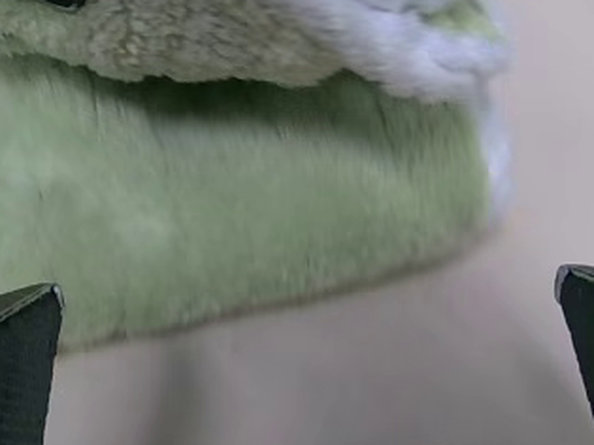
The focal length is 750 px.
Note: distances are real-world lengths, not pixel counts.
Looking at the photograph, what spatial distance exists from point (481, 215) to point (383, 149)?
0.027 m

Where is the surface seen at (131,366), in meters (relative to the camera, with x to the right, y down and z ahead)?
(-0.030, 0.026, 0.133)

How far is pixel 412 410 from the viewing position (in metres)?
0.140

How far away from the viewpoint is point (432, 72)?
0.130m

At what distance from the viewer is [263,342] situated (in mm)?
142

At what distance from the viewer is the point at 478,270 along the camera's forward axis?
0.164 meters

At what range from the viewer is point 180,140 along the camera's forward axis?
15.2 centimetres

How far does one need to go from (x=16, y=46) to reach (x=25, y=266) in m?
0.043

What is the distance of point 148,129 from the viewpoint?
15.1 centimetres

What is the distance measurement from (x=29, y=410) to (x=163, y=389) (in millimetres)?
51

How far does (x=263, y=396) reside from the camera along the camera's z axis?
136 mm

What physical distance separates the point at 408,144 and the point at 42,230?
0.079 m

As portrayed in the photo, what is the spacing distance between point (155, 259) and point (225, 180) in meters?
0.022

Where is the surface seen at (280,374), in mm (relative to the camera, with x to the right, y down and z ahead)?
(-3, 29, 140)

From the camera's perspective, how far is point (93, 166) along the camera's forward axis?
0.147 meters

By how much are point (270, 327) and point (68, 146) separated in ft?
0.177

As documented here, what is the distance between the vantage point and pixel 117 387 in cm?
13.0

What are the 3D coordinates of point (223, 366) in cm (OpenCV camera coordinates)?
(-1.4, 2.7, 13.8)
